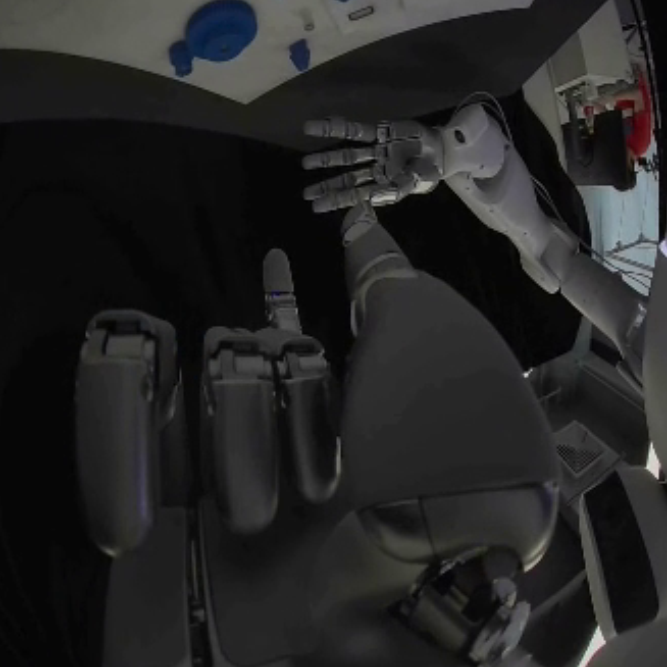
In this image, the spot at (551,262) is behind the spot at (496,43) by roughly 16 cm.
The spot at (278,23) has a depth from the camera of 18 cm.
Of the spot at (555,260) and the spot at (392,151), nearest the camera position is the spot at (392,151).
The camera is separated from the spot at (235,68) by 23 cm.
